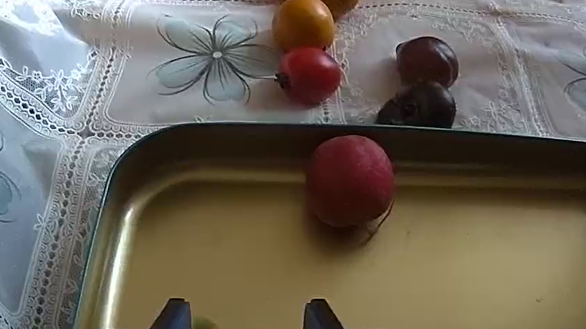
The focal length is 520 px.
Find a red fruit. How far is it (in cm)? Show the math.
Location: (348, 171)
Opposite edges: (350, 135), (350, 226)
Apparent size = 226 - 135 = 91 px
True size: about 4.2 cm
Distance from the camera = focal length * true size / apparent size = 520 * 4.2 / 91 = 24.0 cm
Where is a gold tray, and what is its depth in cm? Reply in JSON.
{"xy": [504, 240], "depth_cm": 24.7}
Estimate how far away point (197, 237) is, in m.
0.248
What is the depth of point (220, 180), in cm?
26.3
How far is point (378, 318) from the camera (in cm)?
22.8
